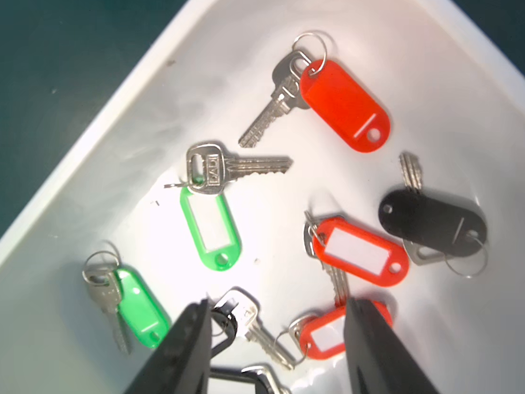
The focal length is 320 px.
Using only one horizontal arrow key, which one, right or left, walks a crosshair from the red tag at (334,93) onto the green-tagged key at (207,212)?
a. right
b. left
b. left
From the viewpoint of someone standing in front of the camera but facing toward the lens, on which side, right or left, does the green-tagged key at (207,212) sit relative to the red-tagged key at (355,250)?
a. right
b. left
a. right
